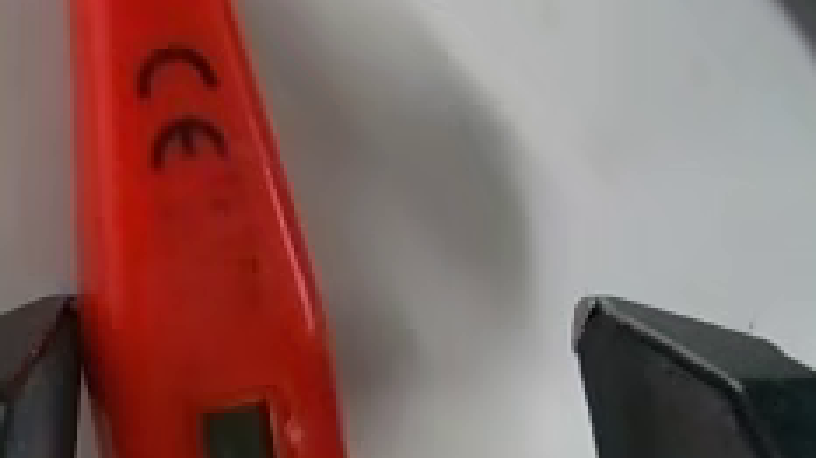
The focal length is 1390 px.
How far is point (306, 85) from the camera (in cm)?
10.8
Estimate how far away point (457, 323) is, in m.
0.115
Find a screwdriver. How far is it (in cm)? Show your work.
Position in the image: (204, 323)
Endpoints: (83, 268), (297, 235)
Apparent size = sqrt((297 - 83)^2 + (268 - 235)^2) = 217 px
Real size: about 1.6 cm
Distance from the camera = focal length * real size / apparent size = 1390 * 1.6 / 217 = 10.2 cm
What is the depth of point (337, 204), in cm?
11.0
